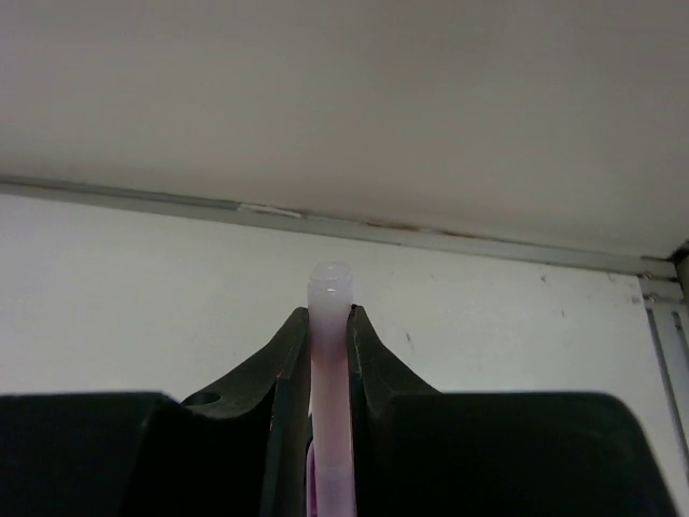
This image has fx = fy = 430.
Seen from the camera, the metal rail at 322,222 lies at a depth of 21.1 inches.
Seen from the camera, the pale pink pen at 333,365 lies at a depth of 5.7 inches.
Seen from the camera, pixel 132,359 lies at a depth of 17.2 inches.
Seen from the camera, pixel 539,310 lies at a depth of 18.4 inches.
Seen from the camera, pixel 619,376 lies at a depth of 16.8 inches.
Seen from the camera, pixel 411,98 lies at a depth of 15.3 inches.
